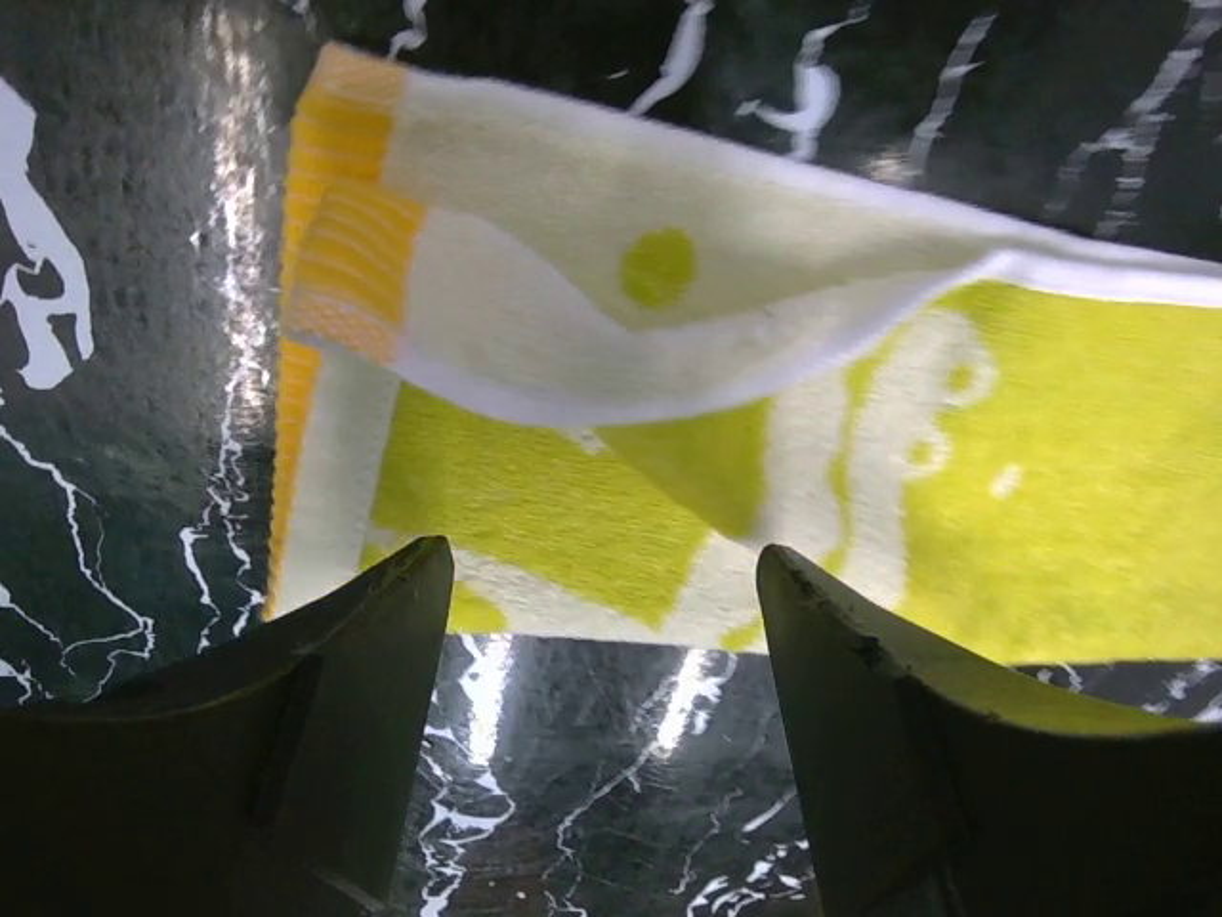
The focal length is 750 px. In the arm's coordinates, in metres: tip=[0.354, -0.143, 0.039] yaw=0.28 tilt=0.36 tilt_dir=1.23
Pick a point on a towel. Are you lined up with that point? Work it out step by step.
Towel: at (617, 352)
Spot straight below the gripper: (589, 515)
Error right in the image ≈ 0.006 m
Error up in the image ≈ 0.037 m
Image right, in the arm's axes = (cos(yaw), sin(yaw)) = (cos(0.28), sin(0.28)) = (0.961, 0.276)
Image up, in the arm's axes = (-sin(yaw), cos(yaw)) = (-0.276, 0.961)
Move = error right × image right + error up × image up = 0.006 × (0.961, 0.276) + 0.037 × (-0.276, 0.961) = (-0.004, 0.037) m
New position = tip + move = (0.354, -0.143) + (-0.004, 0.037) = (0.350, -0.106) m
Length of the move = √((-0.004)² + 0.037²) = 0.037 m
Lined up (within 0.02 m)? 0.037 ≥ 0.02, so no
